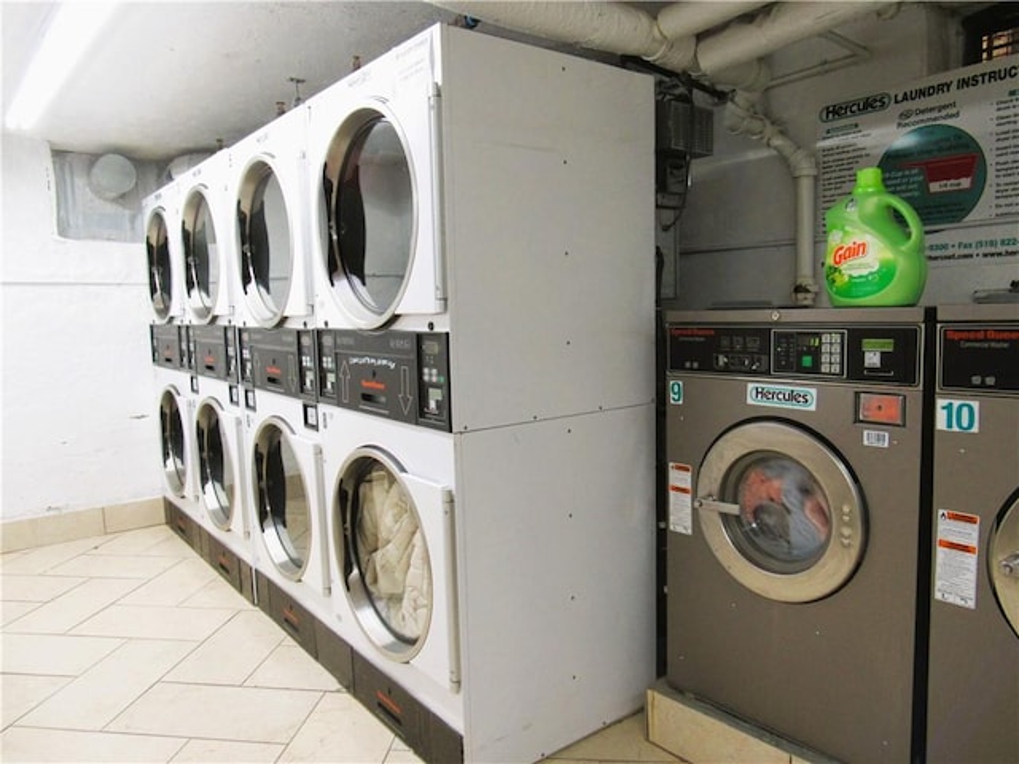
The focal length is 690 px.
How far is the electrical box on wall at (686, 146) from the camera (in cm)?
241.8
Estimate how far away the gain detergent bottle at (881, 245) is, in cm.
174.9
